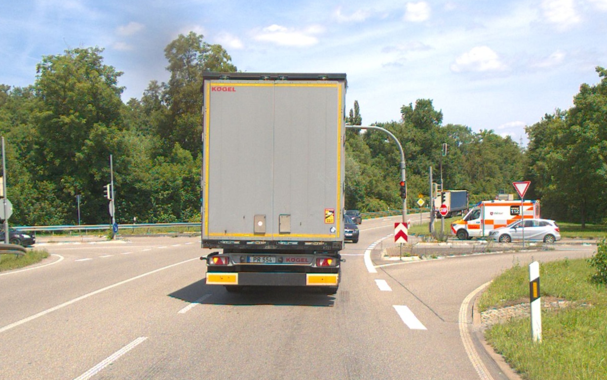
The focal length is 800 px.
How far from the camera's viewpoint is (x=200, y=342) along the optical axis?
10.0 metres

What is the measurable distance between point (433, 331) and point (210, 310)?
4124mm

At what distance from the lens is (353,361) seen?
884cm

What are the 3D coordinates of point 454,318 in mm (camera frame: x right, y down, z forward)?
(2448, 1989, 12865)

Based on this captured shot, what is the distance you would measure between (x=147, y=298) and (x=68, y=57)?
200 ft

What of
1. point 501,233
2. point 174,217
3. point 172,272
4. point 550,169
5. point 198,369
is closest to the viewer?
point 198,369

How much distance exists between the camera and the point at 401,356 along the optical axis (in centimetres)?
913

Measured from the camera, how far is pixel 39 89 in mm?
63300

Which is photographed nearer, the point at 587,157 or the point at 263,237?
the point at 263,237

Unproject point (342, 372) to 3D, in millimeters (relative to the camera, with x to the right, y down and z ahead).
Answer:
(408, 1795, 8175)

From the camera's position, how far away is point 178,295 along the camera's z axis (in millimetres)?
16096

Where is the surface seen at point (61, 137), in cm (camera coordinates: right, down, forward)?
(-1969, -408, 6522)

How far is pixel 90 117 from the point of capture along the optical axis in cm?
6558

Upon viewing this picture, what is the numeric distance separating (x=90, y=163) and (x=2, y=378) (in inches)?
2664

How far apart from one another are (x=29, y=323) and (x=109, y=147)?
55.0m

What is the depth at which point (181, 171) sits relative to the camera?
2933 inches

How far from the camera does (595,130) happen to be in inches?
2366

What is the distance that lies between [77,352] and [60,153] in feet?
197

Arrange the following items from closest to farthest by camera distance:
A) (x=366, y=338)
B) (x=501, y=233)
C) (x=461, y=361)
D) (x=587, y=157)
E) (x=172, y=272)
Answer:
(x=461, y=361)
(x=366, y=338)
(x=172, y=272)
(x=501, y=233)
(x=587, y=157)

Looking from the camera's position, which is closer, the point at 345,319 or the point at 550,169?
the point at 345,319

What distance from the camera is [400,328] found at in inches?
452

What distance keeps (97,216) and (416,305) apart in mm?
56435
